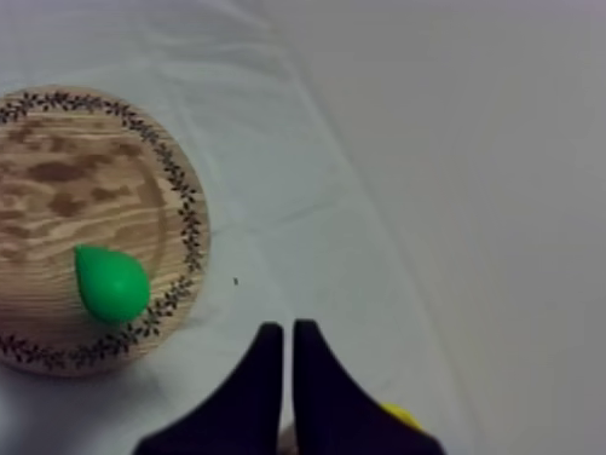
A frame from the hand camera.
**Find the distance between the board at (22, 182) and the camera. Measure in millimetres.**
401 mm.

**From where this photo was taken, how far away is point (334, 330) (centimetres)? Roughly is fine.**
54 cm.

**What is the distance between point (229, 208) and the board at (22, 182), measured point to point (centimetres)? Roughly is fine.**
23 cm.

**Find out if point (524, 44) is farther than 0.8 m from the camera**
No.

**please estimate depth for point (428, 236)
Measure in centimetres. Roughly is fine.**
61 cm.

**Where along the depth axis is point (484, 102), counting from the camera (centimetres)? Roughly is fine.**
52 cm.

